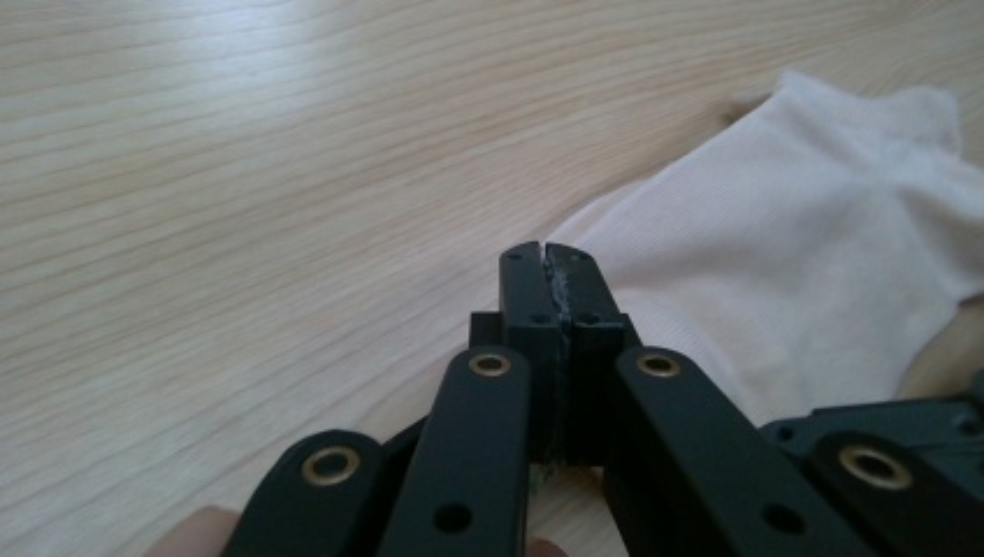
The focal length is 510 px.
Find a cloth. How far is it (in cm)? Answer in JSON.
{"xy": [787, 254], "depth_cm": 14.7}
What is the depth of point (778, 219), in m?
0.149
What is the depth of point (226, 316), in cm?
10.3
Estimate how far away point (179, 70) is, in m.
0.131
